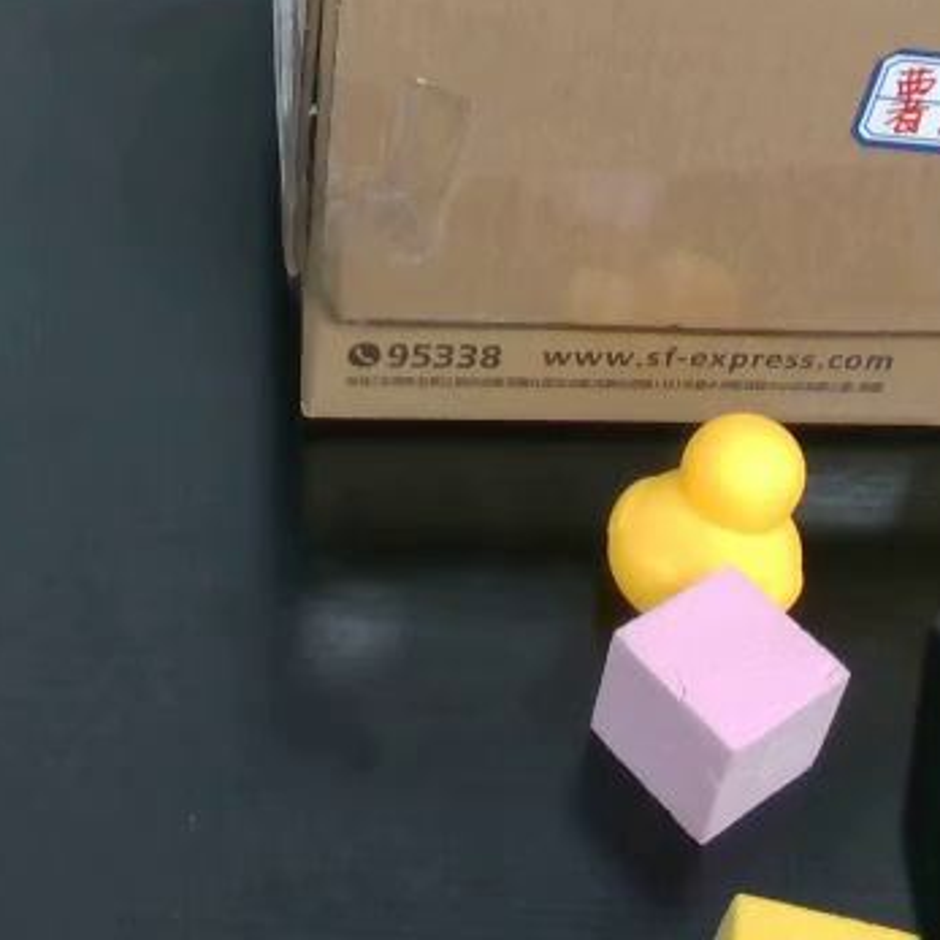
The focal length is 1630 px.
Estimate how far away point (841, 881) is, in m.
0.354
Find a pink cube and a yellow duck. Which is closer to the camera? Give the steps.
Pink cube: at (721, 697), depth ≈ 34.3 cm
Yellow duck: at (702, 518), depth ≈ 39.2 cm
Comparison: 34.3 < 39.2
Closer: pink cube
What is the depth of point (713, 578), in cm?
36.7
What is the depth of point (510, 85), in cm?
36.1
